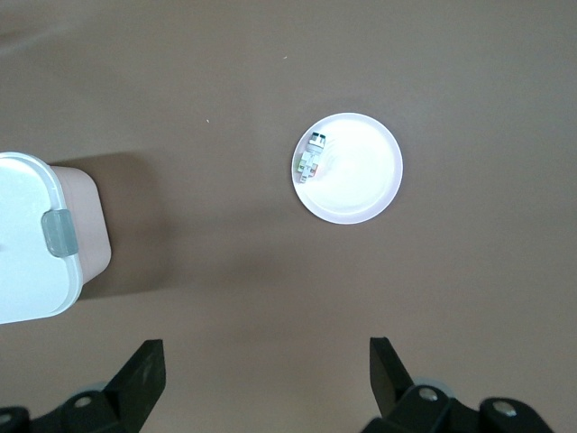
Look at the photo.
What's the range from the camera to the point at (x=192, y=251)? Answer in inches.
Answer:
I'd estimate 25.0 in.
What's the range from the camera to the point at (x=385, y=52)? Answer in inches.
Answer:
I'd estimate 22.4 in.
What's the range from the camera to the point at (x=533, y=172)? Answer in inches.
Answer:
I'd estimate 23.1 in.
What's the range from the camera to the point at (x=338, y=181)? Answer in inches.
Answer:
I'd estimate 23.6 in.
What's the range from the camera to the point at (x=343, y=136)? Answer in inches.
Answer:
I'd estimate 23.1 in.
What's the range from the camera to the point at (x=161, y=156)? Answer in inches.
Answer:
I'd estimate 24.1 in.
